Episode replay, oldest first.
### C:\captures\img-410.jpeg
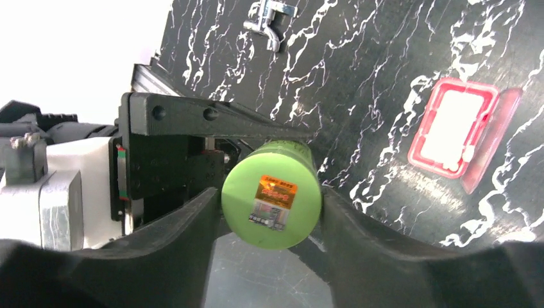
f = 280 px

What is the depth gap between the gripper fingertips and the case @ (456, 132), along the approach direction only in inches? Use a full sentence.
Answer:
Along where the gripper points, the separation between its tips and the case @ (456, 132) is 6.4 inches.
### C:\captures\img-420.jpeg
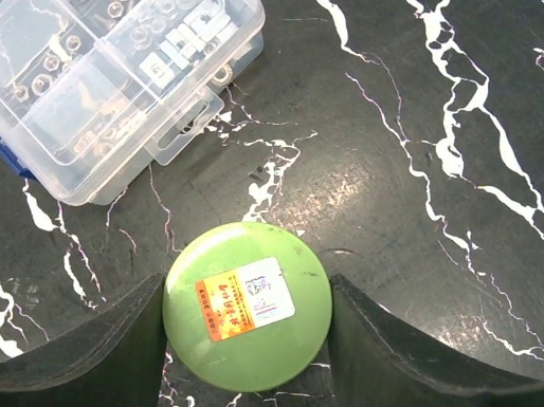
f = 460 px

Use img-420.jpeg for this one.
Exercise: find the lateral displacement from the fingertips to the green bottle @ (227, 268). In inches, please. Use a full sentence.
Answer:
Measured left/right from the fingertips, the green bottle @ (227, 268) sits 0.2 inches left.
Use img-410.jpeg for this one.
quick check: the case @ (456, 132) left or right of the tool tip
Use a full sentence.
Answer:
The case @ (456, 132) lies to the gripper's right.
